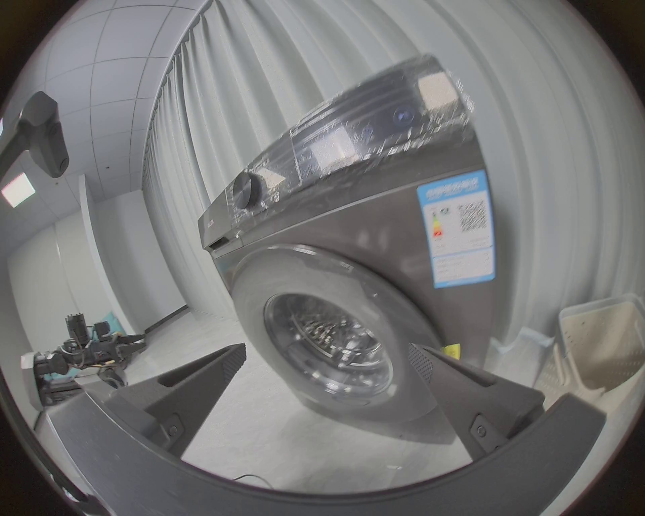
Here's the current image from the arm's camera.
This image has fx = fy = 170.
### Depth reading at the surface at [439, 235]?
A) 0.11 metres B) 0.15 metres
B) 0.15 metres

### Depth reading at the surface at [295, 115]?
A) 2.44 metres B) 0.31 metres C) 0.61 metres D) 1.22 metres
C) 0.61 metres

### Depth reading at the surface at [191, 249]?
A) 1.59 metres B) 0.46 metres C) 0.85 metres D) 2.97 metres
A) 1.59 metres

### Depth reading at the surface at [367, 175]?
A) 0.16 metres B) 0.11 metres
A) 0.16 metres

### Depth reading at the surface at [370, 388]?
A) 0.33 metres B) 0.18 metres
A) 0.33 metres

